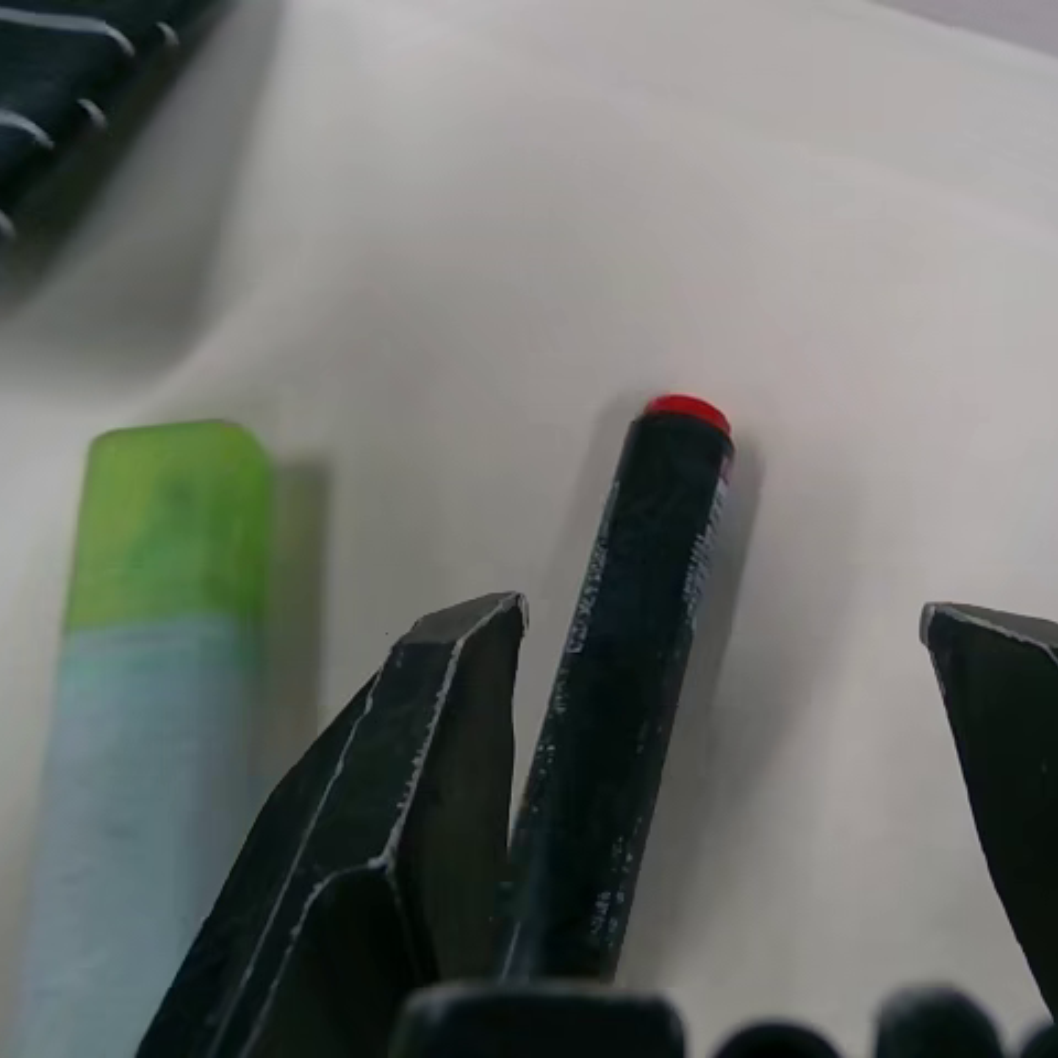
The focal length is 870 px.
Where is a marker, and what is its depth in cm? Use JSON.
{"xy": [629, 660], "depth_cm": 13.5}
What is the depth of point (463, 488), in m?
0.161
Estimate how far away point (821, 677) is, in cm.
14.8
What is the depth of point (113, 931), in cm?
11.5
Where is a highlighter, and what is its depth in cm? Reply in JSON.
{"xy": [153, 660], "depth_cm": 12.9}
